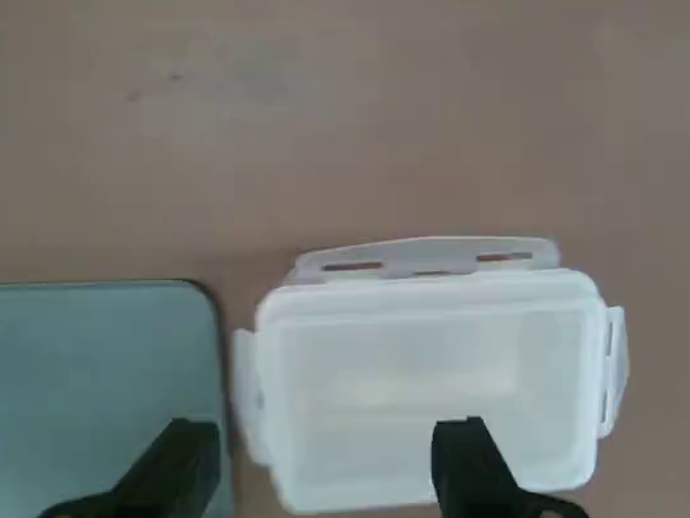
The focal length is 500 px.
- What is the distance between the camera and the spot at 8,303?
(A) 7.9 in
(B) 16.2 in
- B
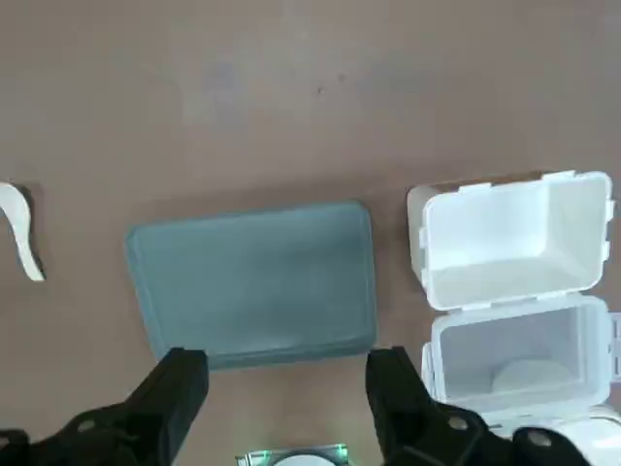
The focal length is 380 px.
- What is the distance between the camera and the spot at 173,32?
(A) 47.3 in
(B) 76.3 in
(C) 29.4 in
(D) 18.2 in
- D
